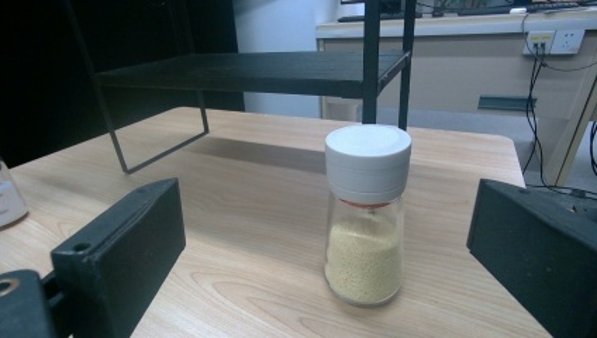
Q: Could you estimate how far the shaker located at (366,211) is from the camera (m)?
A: ~0.227 meters
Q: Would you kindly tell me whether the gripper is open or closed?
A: It is open.
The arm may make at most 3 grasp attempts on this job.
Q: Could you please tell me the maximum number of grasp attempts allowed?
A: 3 attempts
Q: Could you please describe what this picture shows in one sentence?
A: A clear jar with a white lid and pale yellow granules inside stands on a light wooden table between two dark gripper fingers, with a black rack behind it.
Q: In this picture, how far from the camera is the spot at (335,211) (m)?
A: ~0.243 meters
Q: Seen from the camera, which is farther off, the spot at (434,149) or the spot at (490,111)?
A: the spot at (490,111)
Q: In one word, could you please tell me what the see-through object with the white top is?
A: Jar
